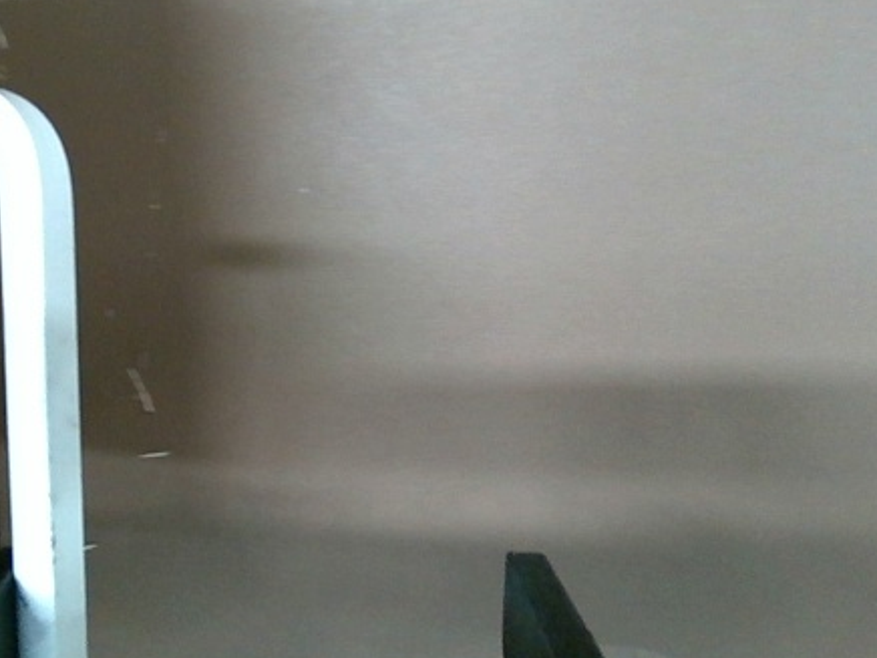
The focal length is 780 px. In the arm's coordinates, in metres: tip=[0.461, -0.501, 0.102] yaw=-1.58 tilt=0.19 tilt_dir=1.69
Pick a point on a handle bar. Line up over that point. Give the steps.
Handle bar: at (49, 387)
Where the gripper would land: (357, 415)
Error right in the picture ≈ -0.026 m
Error up in the picture ≈ 0.049 m
Picture right, in the arm's axes = (cos(yaw), sin(yaw)) = (cos(-1.58), sin(-1.58)) = (-0.009, -1.000)
Picture up, in the arm's axes = (-sin(yaw), cos(yaw)) = (1.000, -0.009)
Move = error right · picture right + error up · picture up = -0.026 · (-0.009, -1.000) + 0.049 · (1.000, -0.009) = (0.049, 0.026) m
New position = tip + move = (0.461, -0.501) + (0.049, 0.026) = (0.510, -0.475) m
Distance to move = √(0.049² + 0.026²) = 0.055 m
Lined up before the move (within 0.02 m)? 0.055 ≥ 0.02, so no
